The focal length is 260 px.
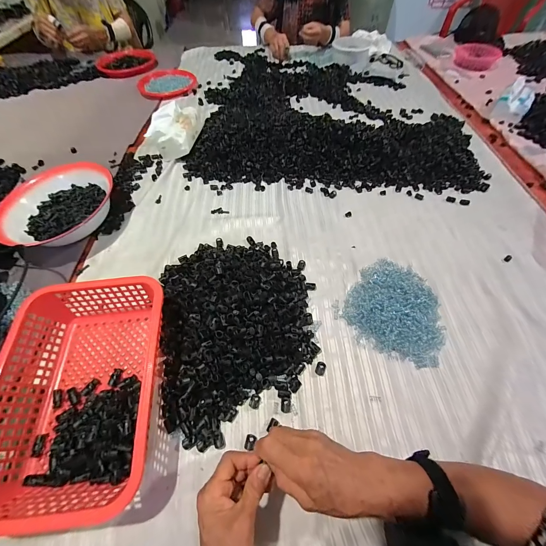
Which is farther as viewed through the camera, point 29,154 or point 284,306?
point 29,154

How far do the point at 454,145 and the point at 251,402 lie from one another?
2.576 feet

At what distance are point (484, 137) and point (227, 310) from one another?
0.89m

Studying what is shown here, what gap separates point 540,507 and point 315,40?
4.794ft

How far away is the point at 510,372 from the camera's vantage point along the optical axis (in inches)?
16.24

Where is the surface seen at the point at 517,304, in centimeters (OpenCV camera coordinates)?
(46.2, 6.0, 48.9)

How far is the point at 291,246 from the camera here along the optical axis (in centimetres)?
55.6

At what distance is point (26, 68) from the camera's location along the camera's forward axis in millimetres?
1062

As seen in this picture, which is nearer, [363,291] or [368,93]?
[363,291]

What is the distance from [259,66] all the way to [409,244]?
0.99 m

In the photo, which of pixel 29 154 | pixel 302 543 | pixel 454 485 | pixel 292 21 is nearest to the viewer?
pixel 454 485

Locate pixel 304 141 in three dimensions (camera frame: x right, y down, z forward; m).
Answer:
(0.083, -0.345, 0.680)

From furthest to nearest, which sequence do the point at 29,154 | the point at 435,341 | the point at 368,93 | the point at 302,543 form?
the point at 368,93 > the point at 29,154 > the point at 435,341 > the point at 302,543

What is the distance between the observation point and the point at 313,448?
10.28 inches

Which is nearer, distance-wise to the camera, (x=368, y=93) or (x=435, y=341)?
(x=435, y=341)

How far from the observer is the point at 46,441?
1.211ft

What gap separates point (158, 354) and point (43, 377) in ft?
0.55

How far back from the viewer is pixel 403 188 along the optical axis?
656 mm

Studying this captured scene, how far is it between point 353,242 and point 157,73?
1095 millimetres

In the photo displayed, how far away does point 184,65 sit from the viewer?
1.13 meters

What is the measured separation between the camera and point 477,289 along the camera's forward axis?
1.662 feet

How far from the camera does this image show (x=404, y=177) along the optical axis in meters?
0.66

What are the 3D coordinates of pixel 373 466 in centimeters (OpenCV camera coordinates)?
(10.6, 20.4, 27.3)
